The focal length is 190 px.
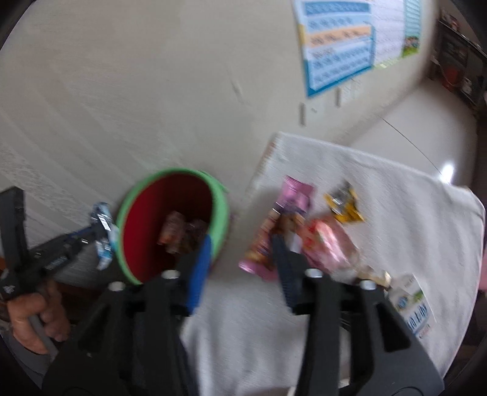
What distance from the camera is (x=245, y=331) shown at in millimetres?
212

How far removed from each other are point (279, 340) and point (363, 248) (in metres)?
0.179

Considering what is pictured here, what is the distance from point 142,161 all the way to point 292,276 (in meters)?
0.380

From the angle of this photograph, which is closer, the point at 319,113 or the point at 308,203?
the point at 308,203

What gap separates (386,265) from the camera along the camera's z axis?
0.198m

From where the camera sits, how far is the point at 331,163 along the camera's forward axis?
296 millimetres

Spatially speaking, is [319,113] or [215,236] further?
[319,113]

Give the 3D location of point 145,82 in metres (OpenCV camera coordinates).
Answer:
(-0.164, -0.184, 0.246)

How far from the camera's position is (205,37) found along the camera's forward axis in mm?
236

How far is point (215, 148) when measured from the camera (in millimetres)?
441

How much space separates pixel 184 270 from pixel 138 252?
1.155 feet

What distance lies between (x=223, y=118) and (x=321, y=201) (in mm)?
268

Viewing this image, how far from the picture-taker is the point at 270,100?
0.414 meters

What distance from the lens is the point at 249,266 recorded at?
21.9 cm

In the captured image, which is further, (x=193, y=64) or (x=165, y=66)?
(x=193, y=64)

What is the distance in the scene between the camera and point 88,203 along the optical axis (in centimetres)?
33.5

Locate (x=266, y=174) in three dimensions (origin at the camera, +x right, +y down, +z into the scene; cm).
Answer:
(4.2, -2.9, 31.9)
